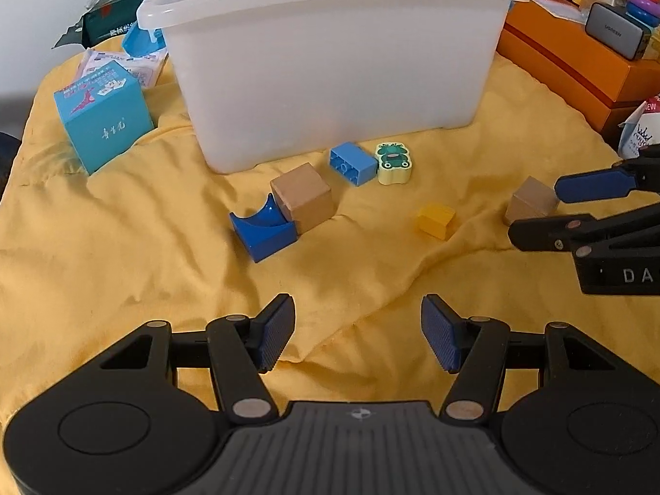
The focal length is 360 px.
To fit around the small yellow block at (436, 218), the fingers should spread 2.4cm.
